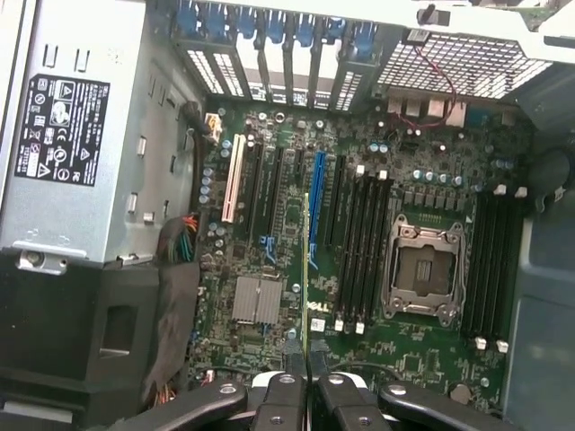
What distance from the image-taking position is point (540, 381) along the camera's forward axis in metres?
0.30

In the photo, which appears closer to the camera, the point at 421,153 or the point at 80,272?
the point at 80,272

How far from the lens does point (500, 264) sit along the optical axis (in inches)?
13.58

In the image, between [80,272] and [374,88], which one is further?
[374,88]

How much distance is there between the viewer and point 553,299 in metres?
0.29

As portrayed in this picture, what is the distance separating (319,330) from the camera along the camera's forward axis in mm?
349

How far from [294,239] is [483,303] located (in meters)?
0.20

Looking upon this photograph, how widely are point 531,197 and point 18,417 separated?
17.53 inches

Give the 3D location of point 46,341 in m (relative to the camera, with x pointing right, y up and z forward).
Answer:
(-0.142, -0.072, 0.206)

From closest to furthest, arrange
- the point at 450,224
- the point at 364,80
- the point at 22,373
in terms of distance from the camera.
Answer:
1. the point at 22,373
2. the point at 364,80
3. the point at 450,224

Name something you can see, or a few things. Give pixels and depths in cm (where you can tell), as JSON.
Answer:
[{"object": "ram", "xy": [305, 269]}, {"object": "open processor socket", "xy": [422, 261], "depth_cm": 34.6}]

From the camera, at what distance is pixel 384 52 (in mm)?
256

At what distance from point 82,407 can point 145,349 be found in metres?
0.05

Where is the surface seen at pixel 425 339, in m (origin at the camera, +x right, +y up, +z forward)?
(0.136, -0.118, 0.346)

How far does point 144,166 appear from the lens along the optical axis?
9.70 inches

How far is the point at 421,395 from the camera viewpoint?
98mm

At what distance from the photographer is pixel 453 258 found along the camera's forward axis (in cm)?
34.5

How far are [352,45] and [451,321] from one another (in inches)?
10.60
